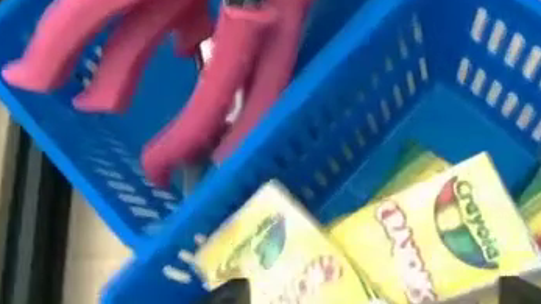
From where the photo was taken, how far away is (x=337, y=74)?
15.2cm

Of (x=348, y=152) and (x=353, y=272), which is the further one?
(x=348, y=152)

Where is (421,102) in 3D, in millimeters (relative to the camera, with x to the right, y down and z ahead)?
(59, -19, 195)

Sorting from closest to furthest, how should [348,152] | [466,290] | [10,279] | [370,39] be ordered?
[466,290]
[370,39]
[348,152]
[10,279]

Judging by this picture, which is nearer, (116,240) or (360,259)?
(360,259)

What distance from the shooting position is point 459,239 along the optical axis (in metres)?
0.14

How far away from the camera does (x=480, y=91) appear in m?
0.18

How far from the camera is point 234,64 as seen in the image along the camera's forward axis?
0.16m

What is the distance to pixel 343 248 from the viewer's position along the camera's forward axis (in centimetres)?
14.6

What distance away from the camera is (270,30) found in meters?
0.16

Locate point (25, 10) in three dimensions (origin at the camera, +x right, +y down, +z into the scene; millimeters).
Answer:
(-88, -51, 199)

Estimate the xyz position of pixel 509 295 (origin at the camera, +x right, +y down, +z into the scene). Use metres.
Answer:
(0.047, 0.028, 0.093)

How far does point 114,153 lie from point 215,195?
0.215 ft

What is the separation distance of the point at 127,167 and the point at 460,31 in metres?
0.13

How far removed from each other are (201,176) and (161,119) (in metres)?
0.06

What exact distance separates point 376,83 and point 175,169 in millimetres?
76

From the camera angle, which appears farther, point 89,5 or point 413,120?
point 413,120

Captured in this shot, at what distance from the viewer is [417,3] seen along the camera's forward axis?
0.15 m

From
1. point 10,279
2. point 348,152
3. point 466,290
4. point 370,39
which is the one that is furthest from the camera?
point 10,279

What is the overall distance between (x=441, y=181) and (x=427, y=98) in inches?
2.41

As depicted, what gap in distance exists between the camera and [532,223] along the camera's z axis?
14.6 centimetres

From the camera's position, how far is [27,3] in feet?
0.65

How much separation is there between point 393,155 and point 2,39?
0.493 feet
